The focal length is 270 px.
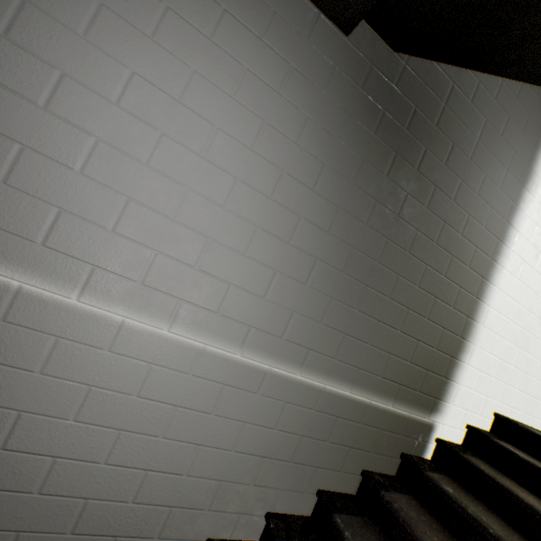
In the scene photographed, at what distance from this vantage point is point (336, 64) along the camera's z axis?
1.50 metres

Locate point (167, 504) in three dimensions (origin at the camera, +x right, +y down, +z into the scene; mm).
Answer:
(-526, 1197, 1385)

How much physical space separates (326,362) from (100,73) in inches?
71.5

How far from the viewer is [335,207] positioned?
1.58 meters

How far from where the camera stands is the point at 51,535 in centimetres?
121

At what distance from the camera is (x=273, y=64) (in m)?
1.38

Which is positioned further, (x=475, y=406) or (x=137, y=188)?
(x=475, y=406)

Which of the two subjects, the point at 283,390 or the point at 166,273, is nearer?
the point at 166,273

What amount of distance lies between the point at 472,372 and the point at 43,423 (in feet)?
9.15

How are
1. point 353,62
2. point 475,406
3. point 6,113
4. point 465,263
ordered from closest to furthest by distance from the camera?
point 6,113 < point 353,62 < point 465,263 < point 475,406

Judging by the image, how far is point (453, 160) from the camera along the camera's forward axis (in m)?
1.89

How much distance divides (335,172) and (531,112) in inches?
75.7

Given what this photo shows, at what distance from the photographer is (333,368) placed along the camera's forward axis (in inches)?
66.2

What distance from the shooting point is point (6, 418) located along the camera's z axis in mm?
1112

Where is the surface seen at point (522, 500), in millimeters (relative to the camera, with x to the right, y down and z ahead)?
(1466, 1338, 1571)

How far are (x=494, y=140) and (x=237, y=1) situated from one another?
6.57 feet

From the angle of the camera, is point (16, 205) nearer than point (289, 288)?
Yes

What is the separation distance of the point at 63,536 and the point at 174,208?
1575 mm

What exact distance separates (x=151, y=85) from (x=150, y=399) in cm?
144

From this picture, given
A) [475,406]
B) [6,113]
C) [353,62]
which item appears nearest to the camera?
[6,113]

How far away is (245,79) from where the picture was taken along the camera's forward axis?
52.5 inches

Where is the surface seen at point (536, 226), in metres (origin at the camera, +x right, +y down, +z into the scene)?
(2.27, -0.38, 2.31)

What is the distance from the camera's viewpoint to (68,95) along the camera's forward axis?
109 cm
